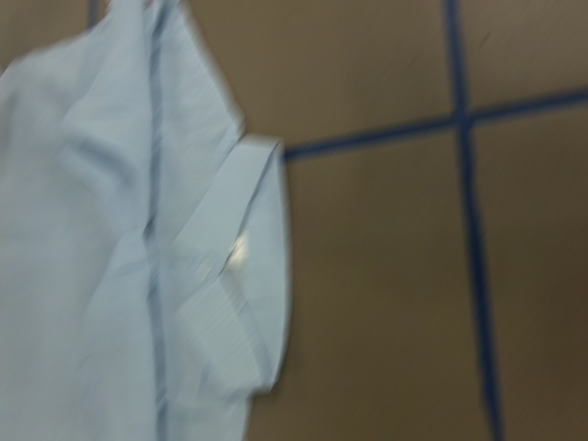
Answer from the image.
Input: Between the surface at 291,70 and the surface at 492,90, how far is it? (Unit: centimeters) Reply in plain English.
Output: Between the surface at 492,90 and the surface at 291,70, the distance is 16.7 cm.
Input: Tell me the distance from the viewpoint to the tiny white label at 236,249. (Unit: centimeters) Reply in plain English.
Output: The distance between the lens and the tiny white label at 236,249 is 38.4 cm.
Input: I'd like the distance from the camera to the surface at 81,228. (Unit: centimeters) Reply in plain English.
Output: The surface at 81,228 lies at roughly 47.3 cm from the camera.
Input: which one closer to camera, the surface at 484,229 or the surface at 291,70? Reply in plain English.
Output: Between the surface at 484,229 and the surface at 291,70, the lens is nearest to the surface at 484,229.
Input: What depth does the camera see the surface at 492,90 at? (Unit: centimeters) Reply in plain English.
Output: The camera's distance to the surface at 492,90 comes out to 31.3 cm.
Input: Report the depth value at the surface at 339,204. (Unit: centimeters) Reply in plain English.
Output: In camera coordinates, the surface at 339,204 has a depth of 35.0 cm.
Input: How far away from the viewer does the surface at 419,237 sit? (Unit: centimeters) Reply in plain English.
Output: Measured from the camera, the surface at 419,237 is 32.0 cm away.
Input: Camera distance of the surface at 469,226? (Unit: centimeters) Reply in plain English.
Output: From the viewpoint of this photo, the surface at 469,226 is 30.6 cm away.
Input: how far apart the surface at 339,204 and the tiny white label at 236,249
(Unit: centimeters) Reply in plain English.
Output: The straight-line distance between the surface at 339,204 and the tiny white label at 236,249 is 10.0 cm.
